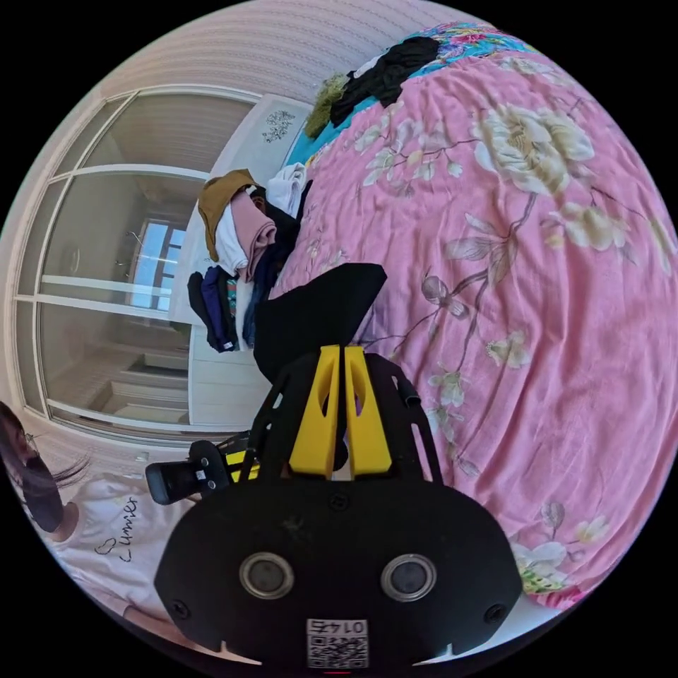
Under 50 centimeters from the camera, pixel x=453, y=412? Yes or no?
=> yes
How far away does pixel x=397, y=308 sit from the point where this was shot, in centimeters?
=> 35.2 centimeters
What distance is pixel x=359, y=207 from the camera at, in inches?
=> 19.0 inches
